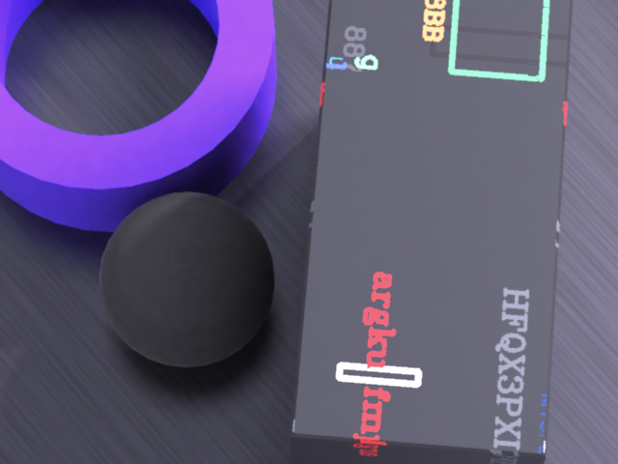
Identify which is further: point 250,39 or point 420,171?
point 250,39

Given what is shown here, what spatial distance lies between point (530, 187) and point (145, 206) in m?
0.20

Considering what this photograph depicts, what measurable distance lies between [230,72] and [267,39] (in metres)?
0.02

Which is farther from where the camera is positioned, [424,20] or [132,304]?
[132,304]

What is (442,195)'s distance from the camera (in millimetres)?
613

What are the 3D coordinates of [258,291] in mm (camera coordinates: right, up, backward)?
(-16, -19, -770)

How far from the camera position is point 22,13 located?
2.739 ft

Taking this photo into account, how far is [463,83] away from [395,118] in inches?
0.79

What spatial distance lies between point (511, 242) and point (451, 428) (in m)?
0.05

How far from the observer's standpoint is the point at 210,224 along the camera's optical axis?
0.76 m

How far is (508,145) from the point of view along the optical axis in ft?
2.02

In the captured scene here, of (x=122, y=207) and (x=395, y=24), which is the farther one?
(x=122, y=207)

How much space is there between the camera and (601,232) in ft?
2.69

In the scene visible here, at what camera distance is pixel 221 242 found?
0.76 meters

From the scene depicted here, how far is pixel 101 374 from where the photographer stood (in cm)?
80.5

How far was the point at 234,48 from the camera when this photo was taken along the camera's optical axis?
0.79 meters

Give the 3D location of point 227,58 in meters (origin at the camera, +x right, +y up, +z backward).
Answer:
(-0.026, 0.056, -0.786)
